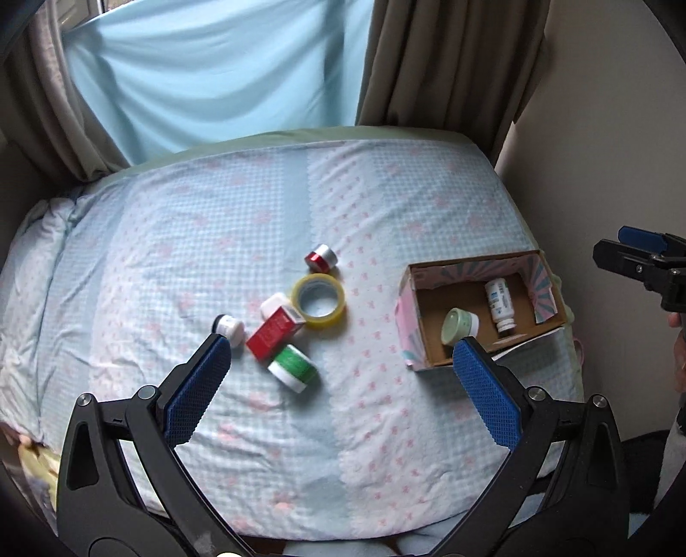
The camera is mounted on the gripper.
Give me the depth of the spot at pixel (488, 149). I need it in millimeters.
796 millimeters
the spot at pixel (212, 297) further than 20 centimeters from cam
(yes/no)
yes
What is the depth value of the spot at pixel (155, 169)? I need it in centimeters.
72.3 centimeters
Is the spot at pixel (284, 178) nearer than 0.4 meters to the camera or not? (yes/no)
no
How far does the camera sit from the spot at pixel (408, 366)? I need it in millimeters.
459 millimeters
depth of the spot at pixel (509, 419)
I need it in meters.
0.064 meters
